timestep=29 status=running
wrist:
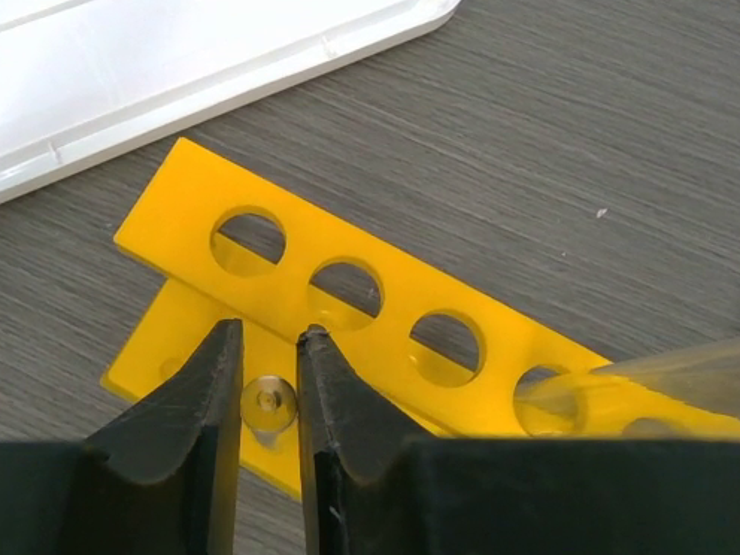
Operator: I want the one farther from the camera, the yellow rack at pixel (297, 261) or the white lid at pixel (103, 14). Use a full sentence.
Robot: Looking at the yellow rack at pixel (297, 261) and the white lid at pixel (103, 14), the one further back is the white lid.
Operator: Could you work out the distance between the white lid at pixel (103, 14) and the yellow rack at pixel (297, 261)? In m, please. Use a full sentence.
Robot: The distance from the white lid at pixel (103, 14) to the yellow rack at pixel (297, 261) is 0.194 m.
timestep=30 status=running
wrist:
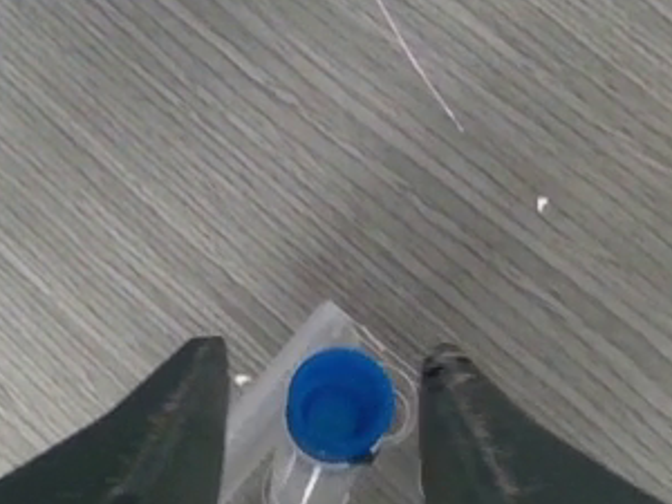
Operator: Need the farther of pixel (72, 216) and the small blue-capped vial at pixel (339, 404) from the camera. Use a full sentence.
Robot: Of pixel (72, 216) and the small blue-capped vial at pixel (339, 404), the camera is farther from pixel (72, 216).
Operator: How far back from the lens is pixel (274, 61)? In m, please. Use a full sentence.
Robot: The distance between the camera and pixel (274, 61) comes out to 0.216 m.
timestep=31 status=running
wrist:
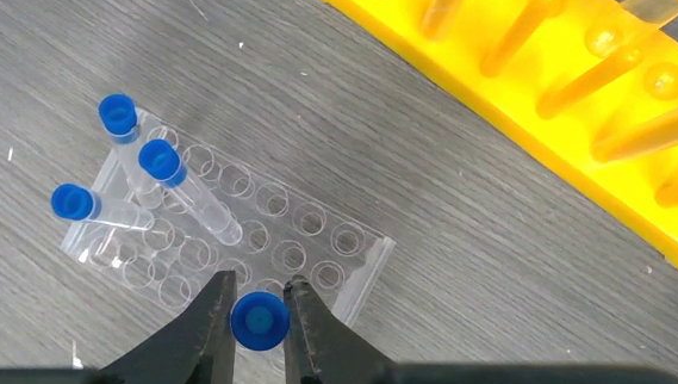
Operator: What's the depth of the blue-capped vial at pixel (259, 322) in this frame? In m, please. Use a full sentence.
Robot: The estimated depth of the blue-capped vial at pixel (259, 322) from the camera is 0.117 m.
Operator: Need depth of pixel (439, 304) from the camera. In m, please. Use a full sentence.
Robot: Pixel (439, 304) is at a depth of 0.254 m.
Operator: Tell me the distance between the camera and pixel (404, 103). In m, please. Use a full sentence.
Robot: The camera sees pixel (404, 103) at a depth of 0.267 m.
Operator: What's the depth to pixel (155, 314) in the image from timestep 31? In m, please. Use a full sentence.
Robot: The scene depth at pixel (155, 314) in the image from timestep 31 is 0.250 m.
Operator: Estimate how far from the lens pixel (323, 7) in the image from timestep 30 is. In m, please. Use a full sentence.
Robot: Along the camera's viewing axis, pixel (323, 7) in the image from timestep 30 is 0.217 m out.
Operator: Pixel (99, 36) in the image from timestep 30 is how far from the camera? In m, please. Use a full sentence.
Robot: Pixel (99, 36) in the image from timestep 30 sits 0.220 m from the camera.
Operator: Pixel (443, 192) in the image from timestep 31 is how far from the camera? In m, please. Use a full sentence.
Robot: Pixel (443, 192) in the image from timestep 31 appears at a camera distance of 0.261 m.
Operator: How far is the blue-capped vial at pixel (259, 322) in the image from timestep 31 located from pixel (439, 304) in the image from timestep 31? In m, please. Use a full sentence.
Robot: Measured point to point, the blue-capped vial at pixel (259, 322) in the image from timestep 31 and pixel (439, 304) in the image from timestep 31 are 0.154 m apart.
